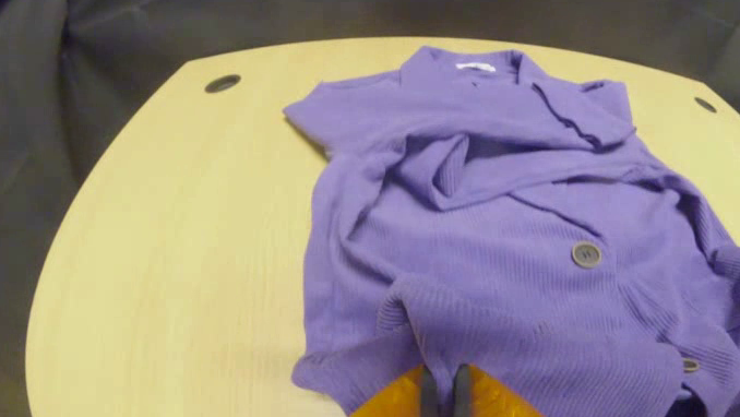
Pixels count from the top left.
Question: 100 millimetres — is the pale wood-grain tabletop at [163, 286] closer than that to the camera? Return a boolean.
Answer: False

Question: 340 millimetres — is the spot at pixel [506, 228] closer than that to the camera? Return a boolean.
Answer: True

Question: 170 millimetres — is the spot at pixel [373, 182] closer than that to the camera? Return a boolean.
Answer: False

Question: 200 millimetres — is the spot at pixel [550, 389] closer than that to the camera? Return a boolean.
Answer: True

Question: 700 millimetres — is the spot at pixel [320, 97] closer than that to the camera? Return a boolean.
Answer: True

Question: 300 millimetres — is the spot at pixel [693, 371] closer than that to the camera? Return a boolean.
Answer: True

